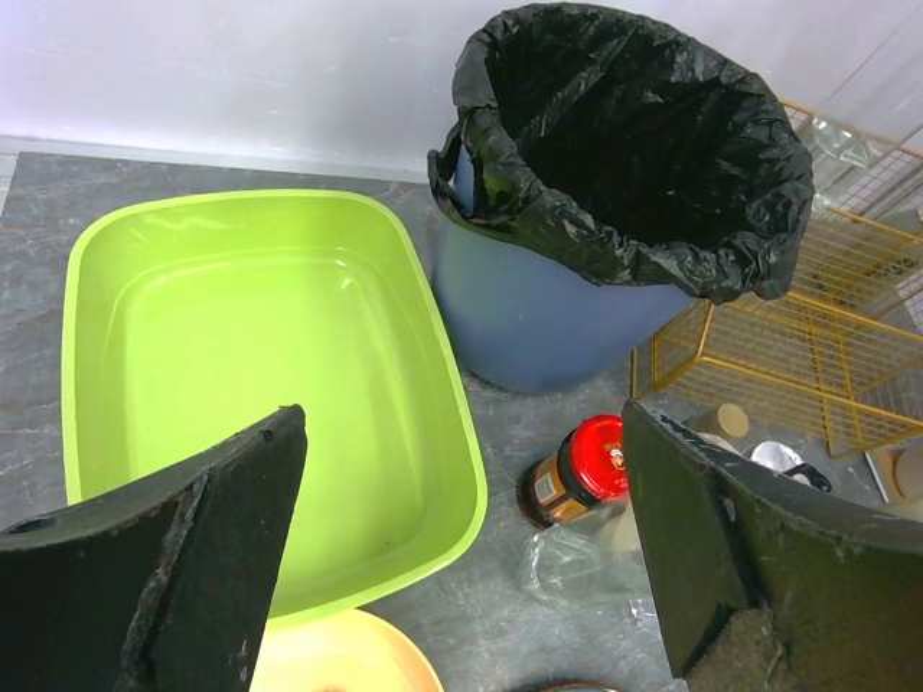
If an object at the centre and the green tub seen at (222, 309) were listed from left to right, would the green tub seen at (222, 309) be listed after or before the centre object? before
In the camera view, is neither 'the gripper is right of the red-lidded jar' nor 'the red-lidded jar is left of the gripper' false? no
